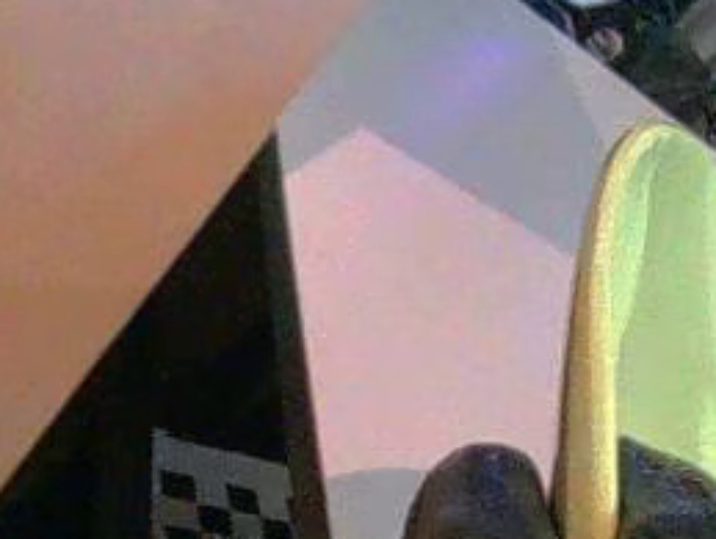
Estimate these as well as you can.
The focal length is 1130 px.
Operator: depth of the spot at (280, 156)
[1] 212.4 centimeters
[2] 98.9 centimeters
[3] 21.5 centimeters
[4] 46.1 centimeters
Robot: 4
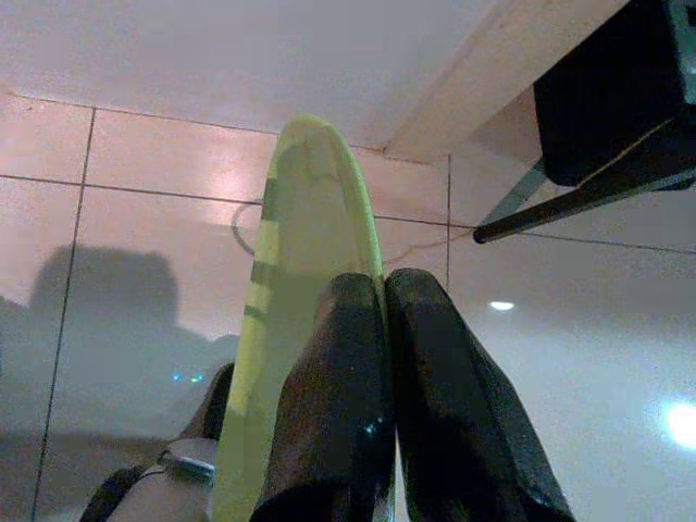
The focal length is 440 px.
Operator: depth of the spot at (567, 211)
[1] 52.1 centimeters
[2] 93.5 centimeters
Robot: 1
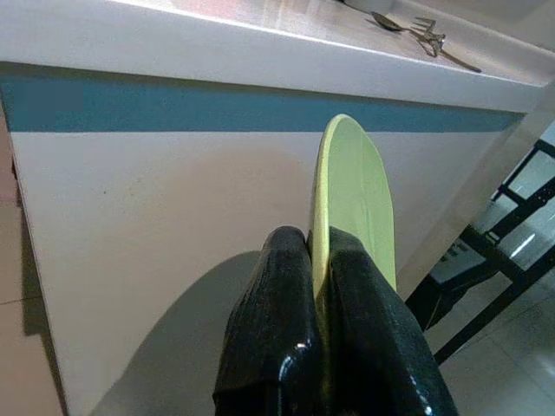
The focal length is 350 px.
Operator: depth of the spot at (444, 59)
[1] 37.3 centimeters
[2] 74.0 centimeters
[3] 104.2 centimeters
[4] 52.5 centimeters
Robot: 1
